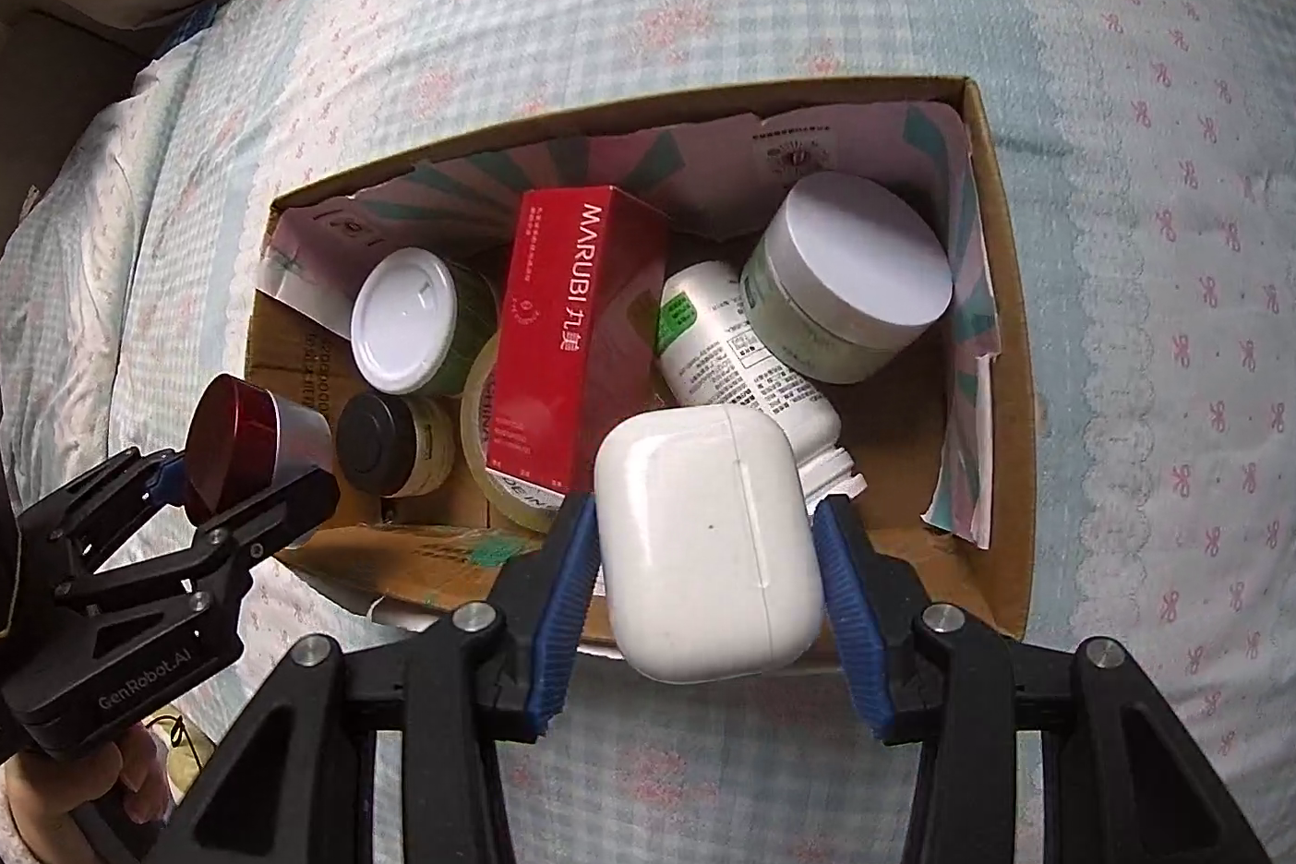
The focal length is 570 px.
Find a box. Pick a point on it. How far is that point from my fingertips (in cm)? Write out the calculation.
Where the fingertips would meet: pixel (709, 523), depth: about 12.9 cm
Box: pixel (587, 266), depth: about 17.8 cm
Ahead = object depth - fingertip depth = 17.8 - 12.9 = 4.9 cm
Right of the fingertips: about -3.9 cm
Down from the fingertips: about -6.9 cm
Distance = sqrt(ahead^2 + right^2 + down^2) = sqrt(4.9^2 + (-3.9)^2 + (-6.9)^2) = 9.3 cm
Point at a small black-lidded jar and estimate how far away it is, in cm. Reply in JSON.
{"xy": [397, 445], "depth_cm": 23.9}
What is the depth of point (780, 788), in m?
0.218
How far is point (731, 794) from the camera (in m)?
0.223
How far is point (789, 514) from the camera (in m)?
0.108
